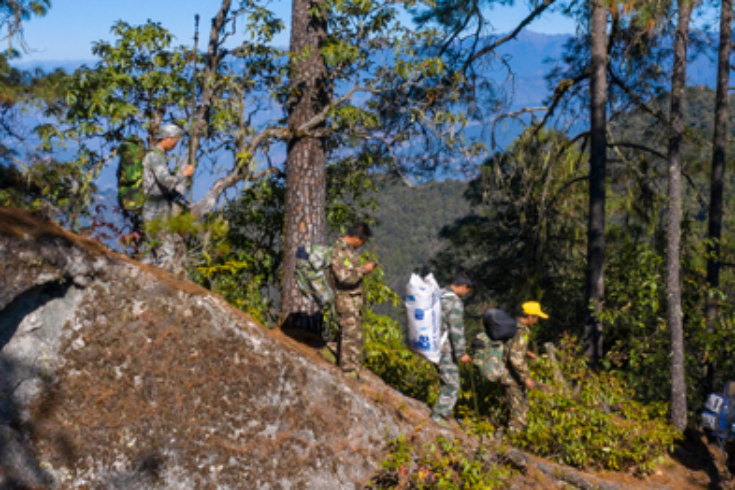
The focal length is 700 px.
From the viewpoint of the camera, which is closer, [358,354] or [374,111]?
[358,354]

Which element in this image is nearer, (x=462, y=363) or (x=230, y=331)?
(x=230, y=331)

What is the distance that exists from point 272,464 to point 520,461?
2.49 m

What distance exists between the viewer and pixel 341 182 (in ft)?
34.5

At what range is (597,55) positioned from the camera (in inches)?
479

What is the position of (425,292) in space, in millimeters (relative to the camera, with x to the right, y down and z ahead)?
(576, 458, 6939)

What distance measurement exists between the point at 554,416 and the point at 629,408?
1807 millimetres

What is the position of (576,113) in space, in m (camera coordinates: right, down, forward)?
(4.08, -2.58, 13.39)

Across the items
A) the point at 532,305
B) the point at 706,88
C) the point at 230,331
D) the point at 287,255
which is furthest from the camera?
the point at 706,88

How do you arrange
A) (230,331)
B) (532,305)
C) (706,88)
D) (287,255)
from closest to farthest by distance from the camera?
(230,331) < (532,305) < (287,255) < (706,88)

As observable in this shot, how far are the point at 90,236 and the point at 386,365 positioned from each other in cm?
376

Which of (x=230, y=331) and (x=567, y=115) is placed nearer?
(x=230, y=331)

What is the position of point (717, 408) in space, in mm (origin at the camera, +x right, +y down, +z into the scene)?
(4028, 1867, 8108)

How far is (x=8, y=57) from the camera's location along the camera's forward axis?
420 inches

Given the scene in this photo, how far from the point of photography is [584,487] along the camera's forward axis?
7209 mm

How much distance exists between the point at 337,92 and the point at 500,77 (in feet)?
13.8

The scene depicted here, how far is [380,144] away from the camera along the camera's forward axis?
10215mm

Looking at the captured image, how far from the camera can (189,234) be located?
744 cm

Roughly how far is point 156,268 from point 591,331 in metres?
8.22

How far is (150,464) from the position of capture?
5496mm

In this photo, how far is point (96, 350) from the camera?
578 cm

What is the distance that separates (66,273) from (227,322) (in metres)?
1.39

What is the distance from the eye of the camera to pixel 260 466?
226 inches
